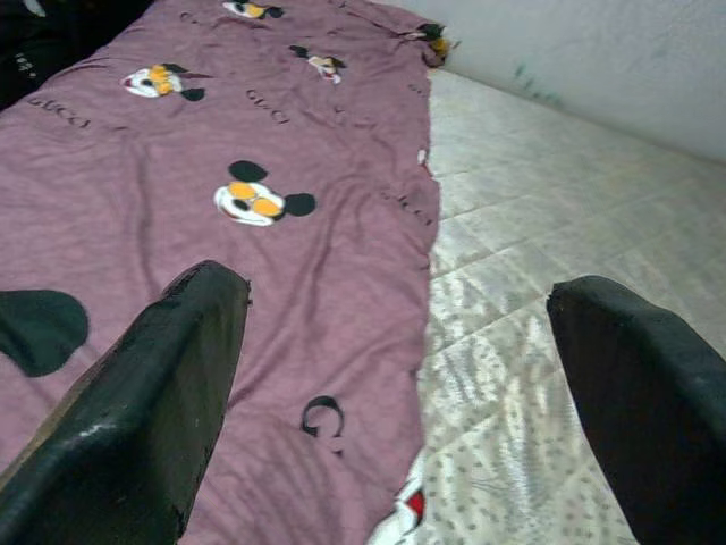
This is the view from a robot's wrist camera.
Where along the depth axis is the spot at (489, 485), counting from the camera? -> 46.3 centimeters
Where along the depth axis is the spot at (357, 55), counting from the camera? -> 106.1 centimeters
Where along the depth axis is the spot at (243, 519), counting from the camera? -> 30.7 centimeters
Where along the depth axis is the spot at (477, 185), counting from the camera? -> 87.1 centimeters
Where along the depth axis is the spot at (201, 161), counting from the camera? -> 66.9 centimeters
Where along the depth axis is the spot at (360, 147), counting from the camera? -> 80.4 centimeters
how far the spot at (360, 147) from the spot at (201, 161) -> 27.2 centimeters
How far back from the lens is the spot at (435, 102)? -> 108.5 centimeters
